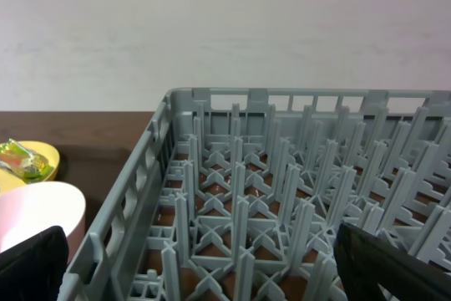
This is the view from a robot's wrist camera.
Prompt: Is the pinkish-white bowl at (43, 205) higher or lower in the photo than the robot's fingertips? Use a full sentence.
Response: In the photo, the pinkish-white bowl at (43, 205) appears higher than the robot's fingertips.

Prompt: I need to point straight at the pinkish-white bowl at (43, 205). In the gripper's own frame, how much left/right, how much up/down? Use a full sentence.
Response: To center the pinkish-white bowl at (43, 205) on the tool axis, the gripper moves 18.2 cm to the left and 12.2 cm down.

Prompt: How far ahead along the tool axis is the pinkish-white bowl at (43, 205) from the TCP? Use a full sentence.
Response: The along-axis distance from the fingertips to the pinkish-white bowl at (43, 205) works out to 19.1 cm.

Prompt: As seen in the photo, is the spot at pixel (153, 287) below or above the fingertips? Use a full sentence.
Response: In the photo, the spot at pixel (153, 287) is below the fingertips.

